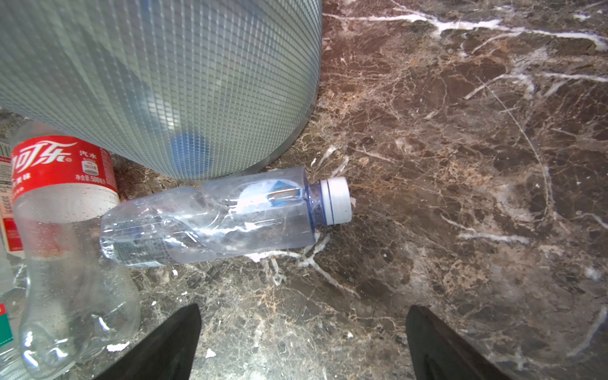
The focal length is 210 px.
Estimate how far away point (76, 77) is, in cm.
8.3
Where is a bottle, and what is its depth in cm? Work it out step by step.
Position in the image: (258, 212)
Opposite edges: (100, 234), (350, 200)
Apparent size = √((350 - 100)² + (234 - 200)²) = 252 px
Real size ≈ 17.8 cm
Depth = focal length × real size / apparent size = 210 × 17.8 / 252 = 14.8 cm
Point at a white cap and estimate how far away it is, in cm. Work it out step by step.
Position in the image: (334, 186)
Opposite edges: (322, 202), (350, 198)
Apparent size = √((350 - 322)² + (202 - 198)²) = 28 px
Real size ≈ 1.8 cm
Depth = focal length × real size / apparent size = 210 × 1.8 / 28 = 13.5 cm
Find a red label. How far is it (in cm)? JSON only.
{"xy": [49, 160], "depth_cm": 16.9}
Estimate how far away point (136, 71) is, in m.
0.089
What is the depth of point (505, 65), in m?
0.196
